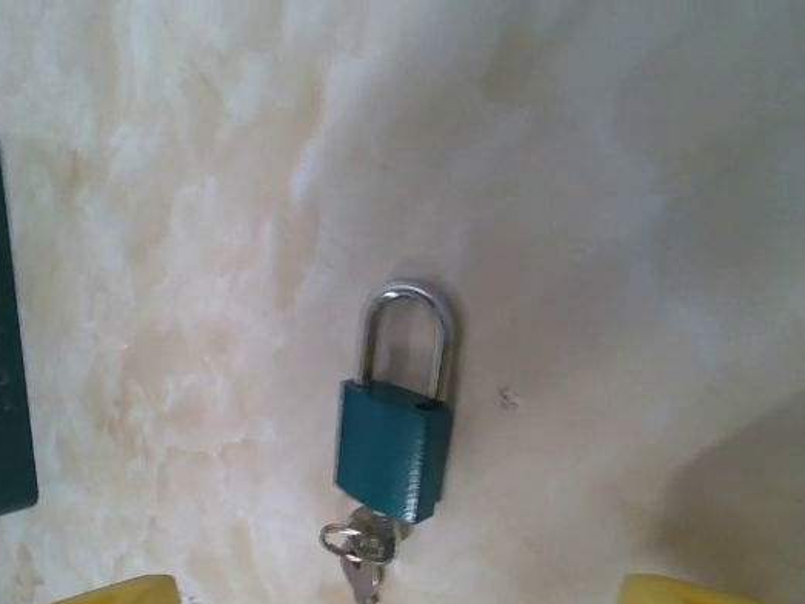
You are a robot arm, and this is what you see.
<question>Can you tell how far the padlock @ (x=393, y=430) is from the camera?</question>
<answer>roughly 4.8 in</answer>
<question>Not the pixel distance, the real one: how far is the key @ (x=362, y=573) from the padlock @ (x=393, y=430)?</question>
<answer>roughly 1.9 in</answer>
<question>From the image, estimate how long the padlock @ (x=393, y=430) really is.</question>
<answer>roughly 1.9 in</answer>
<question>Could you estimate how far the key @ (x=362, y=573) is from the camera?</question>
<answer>roughly 5.9 in</answer>
